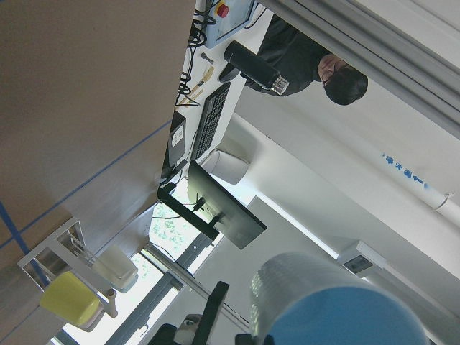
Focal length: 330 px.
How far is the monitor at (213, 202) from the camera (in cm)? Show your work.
True span ≈ 31.2 cm
Opposite edges: (187, 178), (253, 239)
Span in pixels = √((253 - 187)² + (239 - 178)²) = 90 px
Depth = focal length × true span / span in pixels = 330 × 31.2 / 90 = 114.4 cm
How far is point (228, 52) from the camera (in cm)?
107.4
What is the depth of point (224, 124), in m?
1.684
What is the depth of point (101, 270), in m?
0.723
